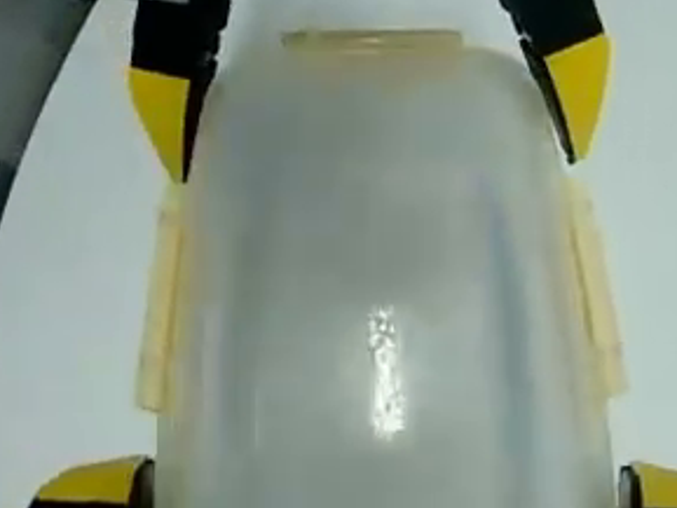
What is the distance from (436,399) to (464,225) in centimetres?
6.2

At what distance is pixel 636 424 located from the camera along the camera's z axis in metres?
0.164

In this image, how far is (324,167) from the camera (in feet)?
0.590

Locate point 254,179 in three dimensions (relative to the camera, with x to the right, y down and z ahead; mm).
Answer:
(-31, -27, 180)

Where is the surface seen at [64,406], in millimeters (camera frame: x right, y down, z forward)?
(-118, 66, 181)

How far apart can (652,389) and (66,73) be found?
35.7 centimetres

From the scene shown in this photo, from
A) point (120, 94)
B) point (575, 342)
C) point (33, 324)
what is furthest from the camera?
point (120, 94)

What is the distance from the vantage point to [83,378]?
0.611ft

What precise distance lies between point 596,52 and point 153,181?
0.639 ft

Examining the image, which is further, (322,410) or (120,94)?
(120,94)

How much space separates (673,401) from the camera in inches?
6.53

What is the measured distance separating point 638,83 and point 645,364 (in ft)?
0.544

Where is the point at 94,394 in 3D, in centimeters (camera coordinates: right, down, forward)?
(-10.2, 5.9, 18.3)

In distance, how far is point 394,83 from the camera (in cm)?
18.3

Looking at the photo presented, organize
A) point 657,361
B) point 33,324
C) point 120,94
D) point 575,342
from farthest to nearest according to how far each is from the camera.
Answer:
point 120,94 → point 33,324 → point 657,361 → point 575,342

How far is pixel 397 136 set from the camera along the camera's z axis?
18.1cm

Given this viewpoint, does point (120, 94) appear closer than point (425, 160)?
No

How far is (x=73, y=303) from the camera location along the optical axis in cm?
20.0

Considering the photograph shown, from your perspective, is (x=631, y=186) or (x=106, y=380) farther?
(x=631, y=186)

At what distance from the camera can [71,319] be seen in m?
0.197

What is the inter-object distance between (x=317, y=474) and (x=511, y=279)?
0.091 metres

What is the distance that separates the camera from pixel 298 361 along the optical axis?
0.158m

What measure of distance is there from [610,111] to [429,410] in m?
0.188
